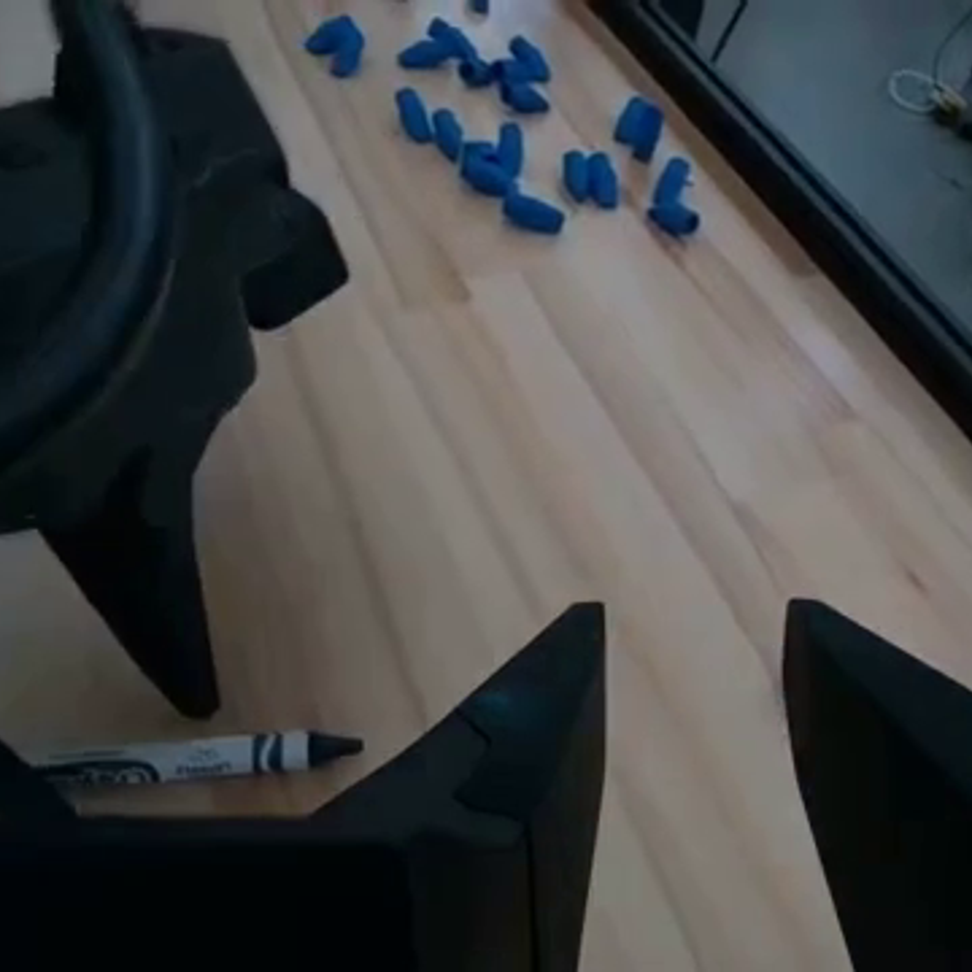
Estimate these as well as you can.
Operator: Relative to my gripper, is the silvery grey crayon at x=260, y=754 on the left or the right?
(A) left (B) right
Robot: A
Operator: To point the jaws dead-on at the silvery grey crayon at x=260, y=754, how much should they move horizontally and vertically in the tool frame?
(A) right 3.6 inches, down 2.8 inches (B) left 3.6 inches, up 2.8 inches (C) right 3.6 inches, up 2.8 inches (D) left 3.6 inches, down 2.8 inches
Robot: D
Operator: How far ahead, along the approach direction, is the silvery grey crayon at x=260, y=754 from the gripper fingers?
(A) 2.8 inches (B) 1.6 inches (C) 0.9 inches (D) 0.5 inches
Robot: A
